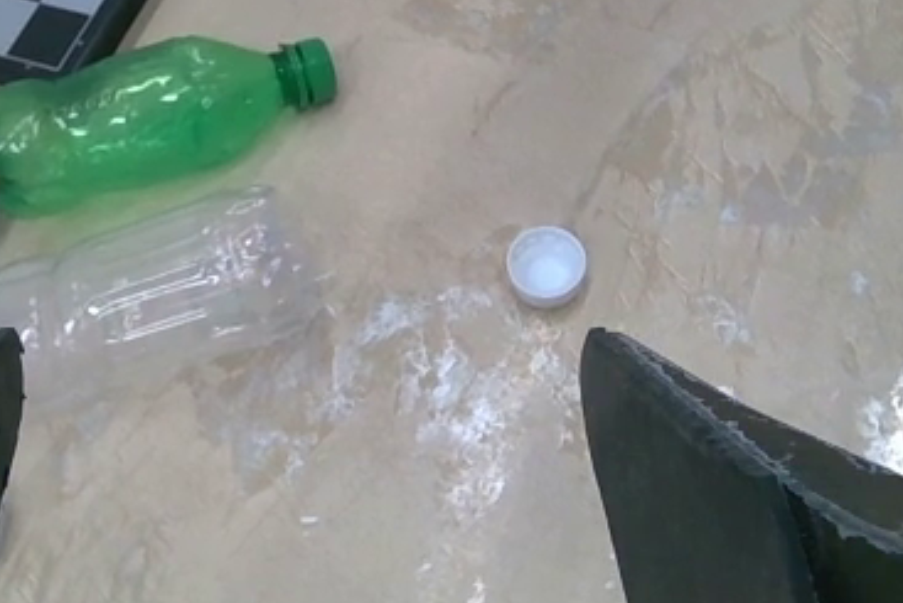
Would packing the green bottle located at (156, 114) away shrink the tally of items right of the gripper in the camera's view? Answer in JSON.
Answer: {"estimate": "no"}
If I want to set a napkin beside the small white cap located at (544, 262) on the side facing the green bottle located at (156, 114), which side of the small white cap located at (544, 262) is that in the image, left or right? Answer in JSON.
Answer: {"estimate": "left"}
